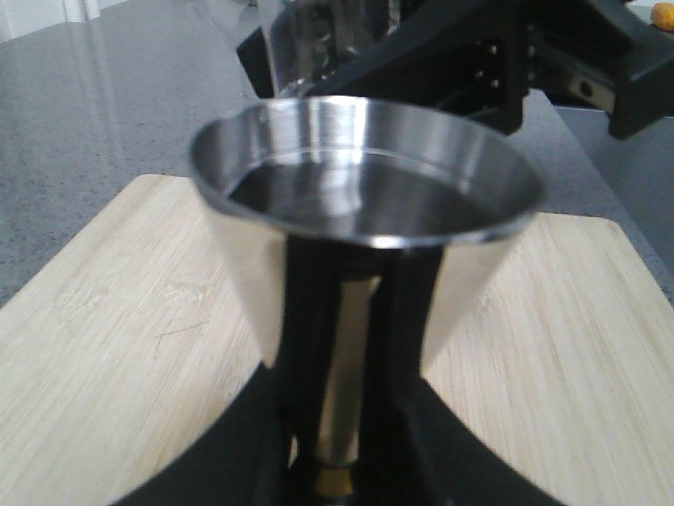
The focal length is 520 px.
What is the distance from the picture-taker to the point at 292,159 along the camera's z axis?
0.291 ft

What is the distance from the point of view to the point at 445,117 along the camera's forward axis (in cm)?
8.6

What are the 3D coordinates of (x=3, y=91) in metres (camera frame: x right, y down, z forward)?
(-0.301, -0.127, 0.472)

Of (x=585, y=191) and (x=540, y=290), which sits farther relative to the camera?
(x=585, y=191)

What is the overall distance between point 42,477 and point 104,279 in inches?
3.60

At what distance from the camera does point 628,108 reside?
0.440 ft

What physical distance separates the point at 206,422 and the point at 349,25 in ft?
0.426

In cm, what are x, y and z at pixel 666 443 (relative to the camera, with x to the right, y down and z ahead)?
(10.5, 6.8, 16.8)

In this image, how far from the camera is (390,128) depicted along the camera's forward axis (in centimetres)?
8.8

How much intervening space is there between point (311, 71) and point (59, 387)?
0.133 m

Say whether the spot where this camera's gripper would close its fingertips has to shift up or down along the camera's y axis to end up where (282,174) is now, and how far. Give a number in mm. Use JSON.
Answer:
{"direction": "up", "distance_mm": 43}

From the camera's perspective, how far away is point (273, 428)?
0.251 ft

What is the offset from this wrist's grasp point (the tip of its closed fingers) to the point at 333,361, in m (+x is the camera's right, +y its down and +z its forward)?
(0.000, -0.017, -0.053)

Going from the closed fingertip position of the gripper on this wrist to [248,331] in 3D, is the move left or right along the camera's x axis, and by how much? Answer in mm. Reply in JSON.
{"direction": "left", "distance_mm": 35}

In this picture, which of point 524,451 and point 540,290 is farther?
point 540,290

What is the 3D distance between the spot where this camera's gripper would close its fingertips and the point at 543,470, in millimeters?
85

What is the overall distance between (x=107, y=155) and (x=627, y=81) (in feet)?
1.107

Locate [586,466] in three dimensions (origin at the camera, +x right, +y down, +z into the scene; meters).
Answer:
(0.076, 0.072, 0.160)

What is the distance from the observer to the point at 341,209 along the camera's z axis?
8.9 centimetres

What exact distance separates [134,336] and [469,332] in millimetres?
130

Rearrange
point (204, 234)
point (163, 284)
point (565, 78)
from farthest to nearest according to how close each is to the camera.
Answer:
1. point (204, 234)
2. point (163, 284)
3. point (565, 78)

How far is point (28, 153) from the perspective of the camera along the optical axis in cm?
36.9

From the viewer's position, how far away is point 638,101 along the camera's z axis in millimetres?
134

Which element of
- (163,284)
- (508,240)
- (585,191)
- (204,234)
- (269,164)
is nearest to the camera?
(508,240)

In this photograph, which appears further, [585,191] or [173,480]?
[585,191]

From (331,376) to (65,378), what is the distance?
14.9 centimetres

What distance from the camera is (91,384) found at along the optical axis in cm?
17.8
